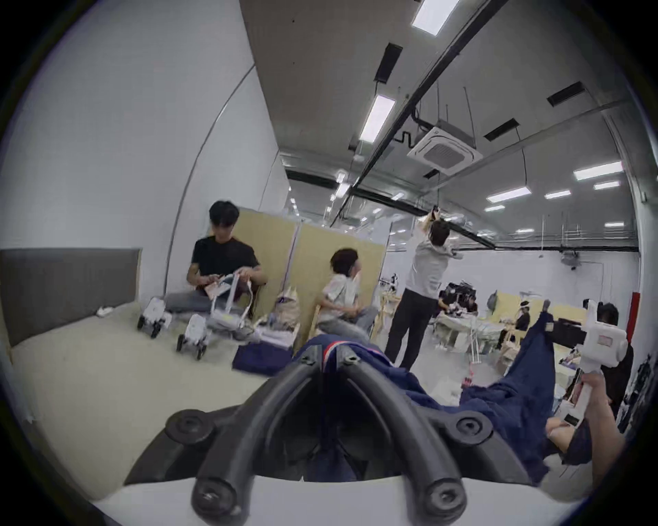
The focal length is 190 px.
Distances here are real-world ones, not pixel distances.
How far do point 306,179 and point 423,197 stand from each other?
181.43 inches

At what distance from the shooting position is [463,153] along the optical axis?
2401mm

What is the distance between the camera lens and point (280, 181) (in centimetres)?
467.0

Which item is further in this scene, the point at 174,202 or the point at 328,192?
the point at 328,192

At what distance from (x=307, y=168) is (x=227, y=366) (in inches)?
276.43

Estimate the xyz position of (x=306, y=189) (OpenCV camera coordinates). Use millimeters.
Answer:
(-815, -2719, 6718)

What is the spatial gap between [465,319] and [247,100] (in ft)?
17.642

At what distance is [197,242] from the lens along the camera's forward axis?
125.2cm

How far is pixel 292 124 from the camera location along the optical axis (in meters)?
5.303

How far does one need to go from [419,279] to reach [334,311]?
32.93 inches

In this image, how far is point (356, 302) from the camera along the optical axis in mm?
1771

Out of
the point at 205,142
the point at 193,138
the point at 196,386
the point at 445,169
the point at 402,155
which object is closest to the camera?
the point at 196,386

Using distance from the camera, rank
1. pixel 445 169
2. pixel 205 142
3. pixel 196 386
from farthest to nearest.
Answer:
pixel 445 169 → pixel 205 142 → pixel 196 386

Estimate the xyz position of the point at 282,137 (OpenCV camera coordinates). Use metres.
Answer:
(-1.716, -4.659, 6.045)

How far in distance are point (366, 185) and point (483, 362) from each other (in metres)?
6.574

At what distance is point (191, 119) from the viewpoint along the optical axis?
3.354 ft

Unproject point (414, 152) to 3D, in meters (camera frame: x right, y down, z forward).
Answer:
(1.553, -2.024, 2.931)

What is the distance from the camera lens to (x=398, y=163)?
639.2 centimetres

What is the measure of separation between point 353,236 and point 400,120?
243.6 centimetres

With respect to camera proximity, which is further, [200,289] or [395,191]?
[395,191]

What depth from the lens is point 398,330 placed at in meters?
1.681

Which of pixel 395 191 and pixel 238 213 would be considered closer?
pixel 238 213

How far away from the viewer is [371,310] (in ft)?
5.533
